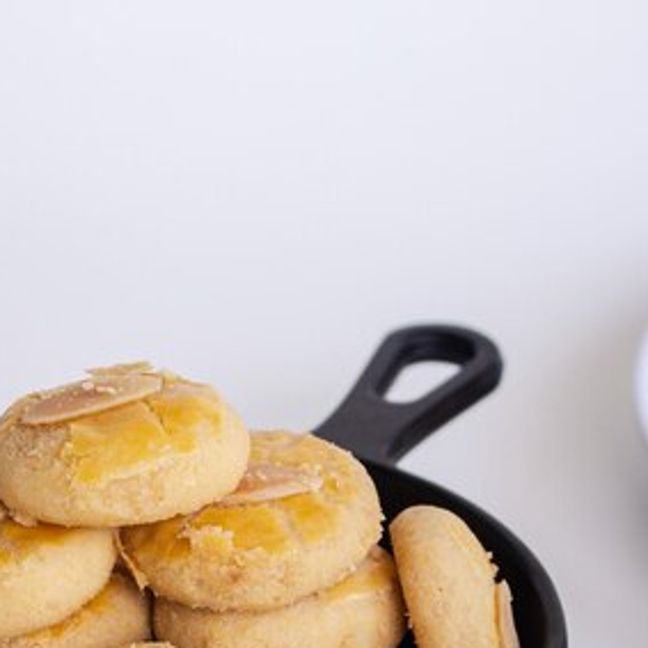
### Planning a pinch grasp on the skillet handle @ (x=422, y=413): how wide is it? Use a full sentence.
To fit around the skillet handle @ (x=422, y=413), the fingers should spread 2.2 centimeters.

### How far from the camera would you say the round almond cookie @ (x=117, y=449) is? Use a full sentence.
In this image, the depth of the round almond cookie @ (x=117, y=449) is roughly 53.5 centimeters.

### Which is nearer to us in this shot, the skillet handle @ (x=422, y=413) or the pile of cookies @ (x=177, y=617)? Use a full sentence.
Between the skillet handle @ (x=422, y=413) and the pile of cookies @ (x=177, y=617), the one closer to the camera is the pile of cookies.

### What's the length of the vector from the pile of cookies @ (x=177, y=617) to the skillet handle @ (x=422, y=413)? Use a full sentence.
The straight-line distance between the pile of cookies @ (x=177, y=617) and the skillet handle @ (x=422, y=413) is 10.8 centimeters.

